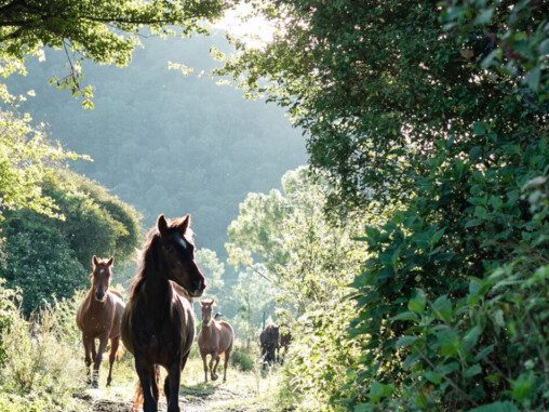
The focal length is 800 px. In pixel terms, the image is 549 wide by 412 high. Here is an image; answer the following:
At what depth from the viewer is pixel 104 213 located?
36.1 meters

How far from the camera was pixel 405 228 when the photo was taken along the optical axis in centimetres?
469

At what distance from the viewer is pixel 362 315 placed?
15.1 feet

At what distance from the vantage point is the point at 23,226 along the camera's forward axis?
3035 cm

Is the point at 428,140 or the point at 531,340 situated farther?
the point at 428,140

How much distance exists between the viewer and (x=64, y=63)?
13.6 meters

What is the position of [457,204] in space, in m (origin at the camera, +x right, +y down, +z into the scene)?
(1.08, 0.00, 4.94)

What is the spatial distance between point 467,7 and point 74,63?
1194cm

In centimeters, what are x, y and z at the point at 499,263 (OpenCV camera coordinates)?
(97, 25, 359)

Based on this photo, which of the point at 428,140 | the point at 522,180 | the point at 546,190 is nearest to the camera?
the point at 546,190

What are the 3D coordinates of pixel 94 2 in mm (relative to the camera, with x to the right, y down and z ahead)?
(-2682, -3018, 11895)

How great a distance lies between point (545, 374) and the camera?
2845 millimetres

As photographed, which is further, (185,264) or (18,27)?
(18,27)

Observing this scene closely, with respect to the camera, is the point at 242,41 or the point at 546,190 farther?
the point at 242,41

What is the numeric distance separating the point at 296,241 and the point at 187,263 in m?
10.8

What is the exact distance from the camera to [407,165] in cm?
797

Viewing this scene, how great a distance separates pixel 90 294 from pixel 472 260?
41.6 ft

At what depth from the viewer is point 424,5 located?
28.4 feet

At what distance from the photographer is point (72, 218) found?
3466 cm

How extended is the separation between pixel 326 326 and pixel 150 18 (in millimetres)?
6849

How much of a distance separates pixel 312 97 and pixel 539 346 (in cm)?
751

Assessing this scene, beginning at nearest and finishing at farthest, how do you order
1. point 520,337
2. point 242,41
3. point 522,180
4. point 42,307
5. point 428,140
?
point 520,337 < point 522,180 < point 428,140 < point 242,41 < point 42,307

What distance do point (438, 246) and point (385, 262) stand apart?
390mm
